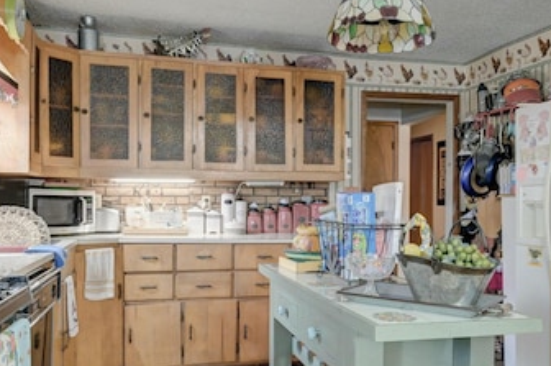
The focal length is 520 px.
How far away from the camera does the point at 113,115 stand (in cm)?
385

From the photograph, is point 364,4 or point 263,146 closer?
point 364,4

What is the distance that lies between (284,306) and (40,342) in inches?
37.7

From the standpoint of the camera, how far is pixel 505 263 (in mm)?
3138

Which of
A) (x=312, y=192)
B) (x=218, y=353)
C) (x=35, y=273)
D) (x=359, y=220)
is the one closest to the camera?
(x=359, y=220)

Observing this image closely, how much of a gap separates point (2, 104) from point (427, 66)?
330cm

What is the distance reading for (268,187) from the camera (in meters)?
4.41

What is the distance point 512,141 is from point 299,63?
5.71 ft

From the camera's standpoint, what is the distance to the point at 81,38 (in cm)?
387

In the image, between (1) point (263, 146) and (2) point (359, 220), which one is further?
(1) point (263, 146)

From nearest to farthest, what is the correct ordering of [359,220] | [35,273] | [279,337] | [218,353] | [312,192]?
[359,220], [35,273], [279,337], [218,353], [312,192]

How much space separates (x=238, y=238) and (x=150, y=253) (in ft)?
1.99

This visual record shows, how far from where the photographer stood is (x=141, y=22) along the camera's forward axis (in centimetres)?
383

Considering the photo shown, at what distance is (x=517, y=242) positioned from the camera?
112 inches

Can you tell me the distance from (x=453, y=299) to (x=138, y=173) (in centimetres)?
291

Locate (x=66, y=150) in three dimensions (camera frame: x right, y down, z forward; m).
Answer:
(-1.41, -0.22, 3.74)

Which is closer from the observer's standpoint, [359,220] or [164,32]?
[359,220]

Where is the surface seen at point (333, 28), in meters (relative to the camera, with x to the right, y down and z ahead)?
(0.22, -0.56, 1.89)

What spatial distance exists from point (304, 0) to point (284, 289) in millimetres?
1961

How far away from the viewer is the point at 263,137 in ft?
13.3

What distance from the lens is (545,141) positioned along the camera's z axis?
2652 millimetres

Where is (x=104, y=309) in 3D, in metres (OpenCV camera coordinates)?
(-1.09, 0.82, 3.49)

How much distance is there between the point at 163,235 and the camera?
12.5 feet
